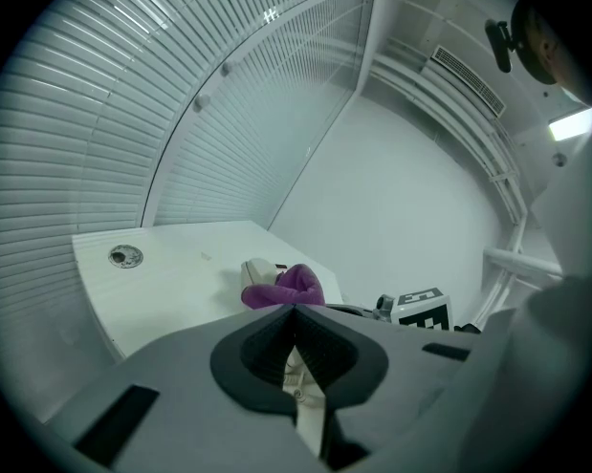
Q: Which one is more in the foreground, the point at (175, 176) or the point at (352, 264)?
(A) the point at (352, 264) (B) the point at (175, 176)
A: B
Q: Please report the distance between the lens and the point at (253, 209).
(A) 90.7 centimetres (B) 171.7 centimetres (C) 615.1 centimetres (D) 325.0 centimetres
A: A
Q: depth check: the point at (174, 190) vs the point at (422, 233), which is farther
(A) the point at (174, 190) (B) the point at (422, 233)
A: B
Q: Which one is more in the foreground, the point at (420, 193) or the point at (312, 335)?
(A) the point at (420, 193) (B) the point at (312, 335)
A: B
